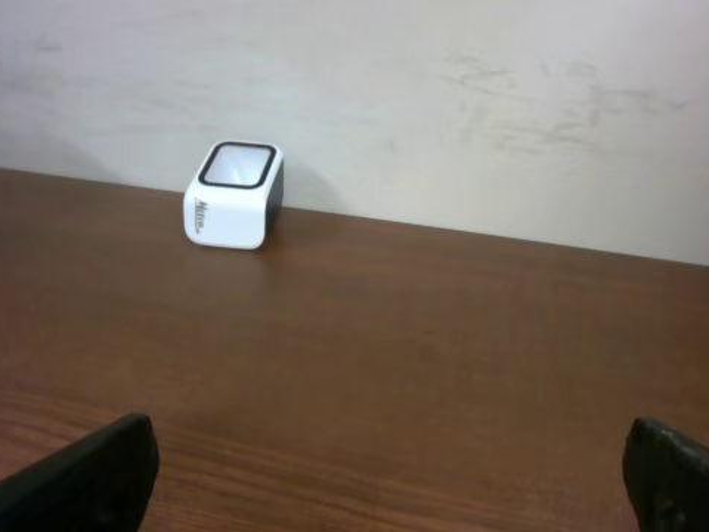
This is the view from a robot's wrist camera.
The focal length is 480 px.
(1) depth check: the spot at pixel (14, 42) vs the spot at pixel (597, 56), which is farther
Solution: The spot at pixel (14, 42).
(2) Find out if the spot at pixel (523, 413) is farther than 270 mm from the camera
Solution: Yep.
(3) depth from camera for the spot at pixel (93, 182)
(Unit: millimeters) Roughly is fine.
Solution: About 707 mm.
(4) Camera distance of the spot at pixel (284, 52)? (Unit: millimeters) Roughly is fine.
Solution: About 577 mm.
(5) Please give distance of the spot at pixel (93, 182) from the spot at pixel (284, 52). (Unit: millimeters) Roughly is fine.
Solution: About 343 mm.
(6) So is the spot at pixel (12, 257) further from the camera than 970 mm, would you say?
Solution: Nope.
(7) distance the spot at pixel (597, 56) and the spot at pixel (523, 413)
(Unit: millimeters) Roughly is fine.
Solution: About 397 mm.
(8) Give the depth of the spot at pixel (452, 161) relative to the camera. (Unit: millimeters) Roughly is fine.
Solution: About 591 mm.
